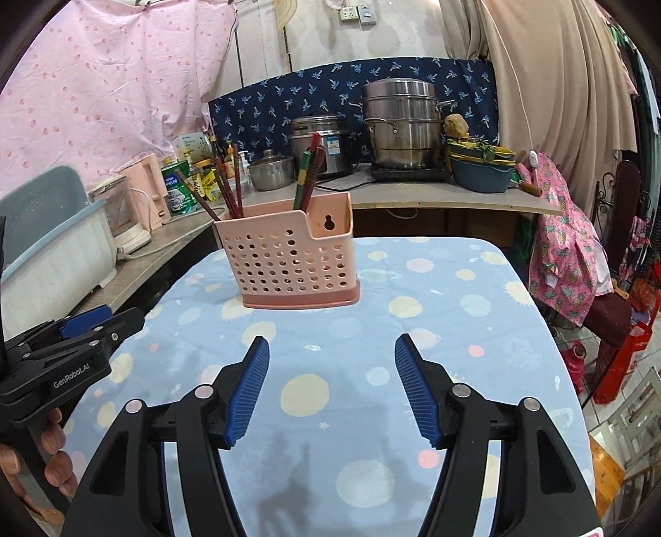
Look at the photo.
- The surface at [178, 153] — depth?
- The depth is 96.3 centimetres.
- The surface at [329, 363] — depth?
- The depth is 28.1 centimetres.
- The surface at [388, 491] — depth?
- The depth is 15.1 centimetres.
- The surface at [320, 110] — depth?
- The depth is 101.7 centimetres.
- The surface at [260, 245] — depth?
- The depth is 32.8 centimetres.
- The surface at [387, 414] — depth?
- The depth is 21.6 centimetres.
